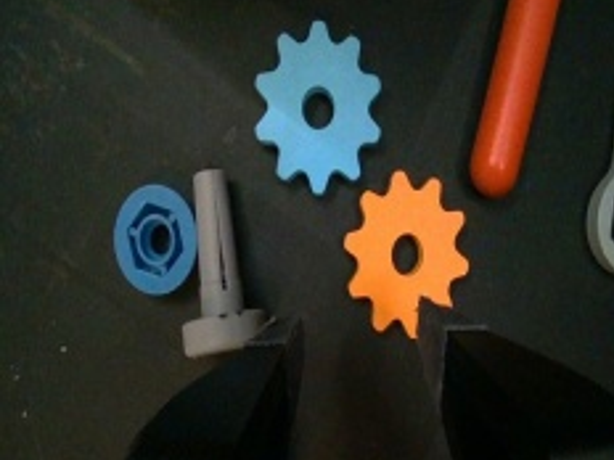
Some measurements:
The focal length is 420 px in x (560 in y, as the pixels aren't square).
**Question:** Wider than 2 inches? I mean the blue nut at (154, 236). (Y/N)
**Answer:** N

